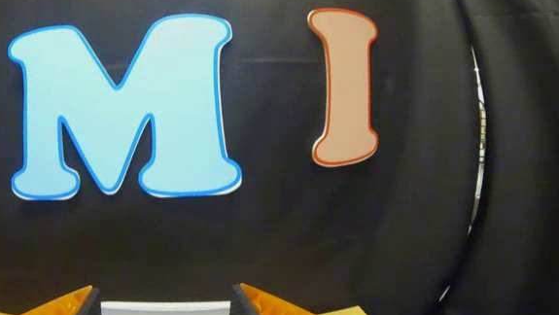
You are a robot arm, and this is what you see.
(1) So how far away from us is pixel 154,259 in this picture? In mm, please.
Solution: Roughly 436 millimetres
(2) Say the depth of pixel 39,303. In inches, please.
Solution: Roughly 15.5 inches
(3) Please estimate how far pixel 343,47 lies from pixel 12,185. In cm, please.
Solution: Roughly 59.2 centimetres
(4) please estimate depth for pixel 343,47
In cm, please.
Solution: Roughly 49.2 centimetres
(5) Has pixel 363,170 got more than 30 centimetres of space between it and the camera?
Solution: Yes
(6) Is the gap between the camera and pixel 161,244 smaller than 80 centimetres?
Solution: Yes
